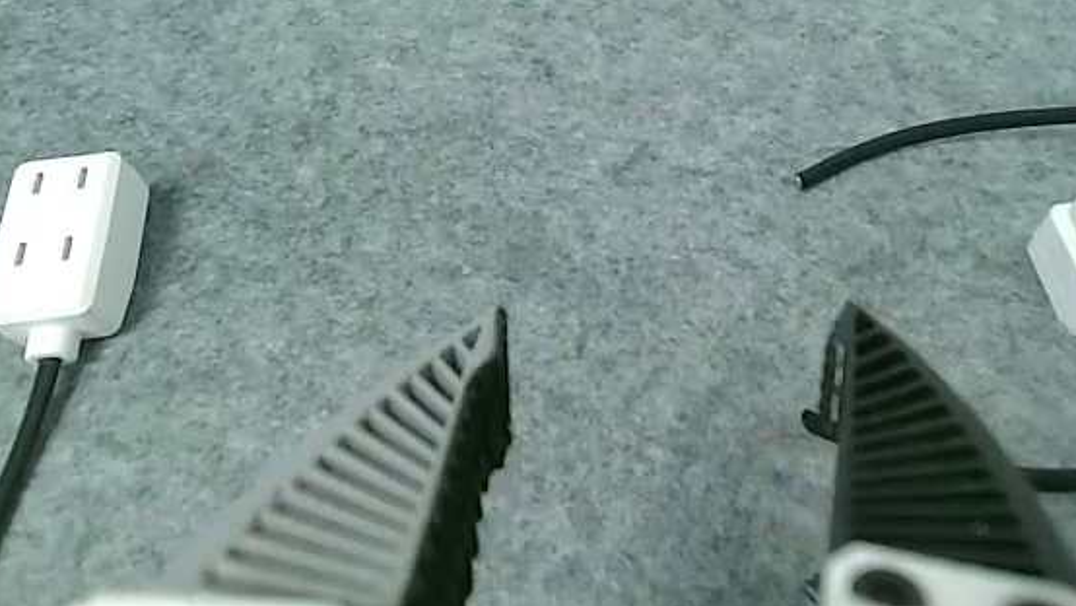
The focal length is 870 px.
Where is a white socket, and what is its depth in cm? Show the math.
Pixel: (59, 237)
Endpoints: (47, 357), (83, 157)
Size in pixels = √((83 - 47)² + (357 - 157)²) = 203 px
True size ≈ 5.5 cm
Depth = focal length × true size / size in pixels = 870 × 5.5 / 203 = 23.6 cm
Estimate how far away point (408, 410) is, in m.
0.102
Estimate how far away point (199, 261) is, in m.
0.243
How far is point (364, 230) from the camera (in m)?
0.248
